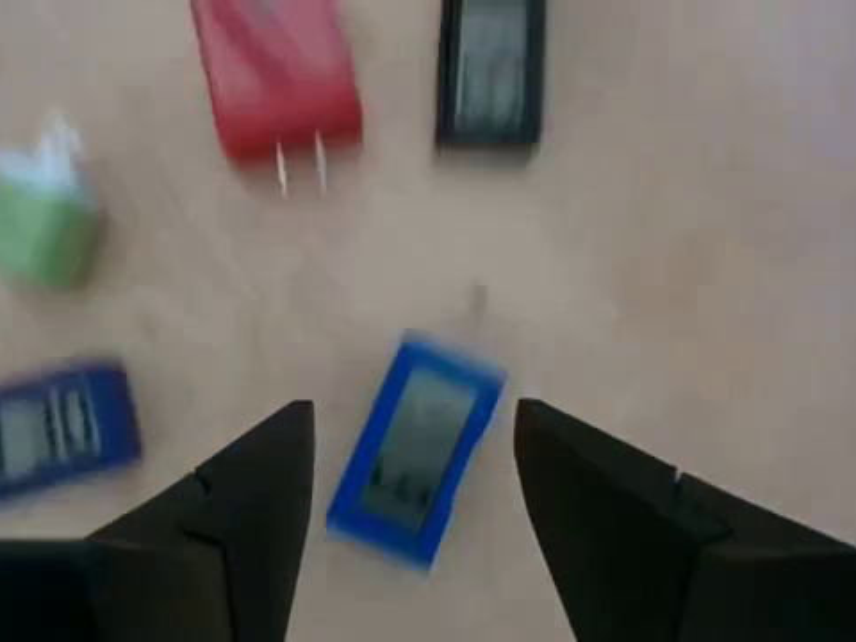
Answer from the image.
Suppose the grey display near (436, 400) is dragged straight away from the blue clock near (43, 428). Which way does it move in the camera's view, left or right?
=> Right
To push the blue clock off the nearer of the photo's left and right edges, which side of it do I poke, right or left?
=> Right
